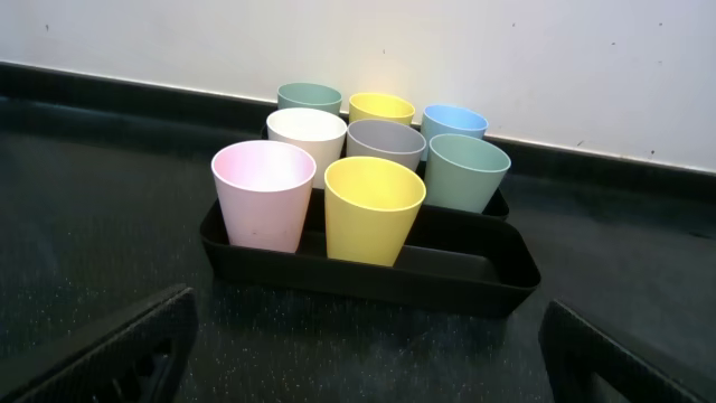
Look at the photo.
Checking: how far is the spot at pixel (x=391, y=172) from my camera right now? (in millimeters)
Approximately 293 mm.
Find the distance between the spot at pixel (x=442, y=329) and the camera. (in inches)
I'd say 10.8 in.
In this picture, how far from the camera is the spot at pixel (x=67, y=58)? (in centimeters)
46.4 cm from the camera.
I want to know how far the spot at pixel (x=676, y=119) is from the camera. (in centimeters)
Around 45.8 cm.
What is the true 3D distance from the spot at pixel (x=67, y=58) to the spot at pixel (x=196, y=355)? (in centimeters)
It's about 45.3 cm.
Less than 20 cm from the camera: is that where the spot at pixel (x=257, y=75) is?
nope
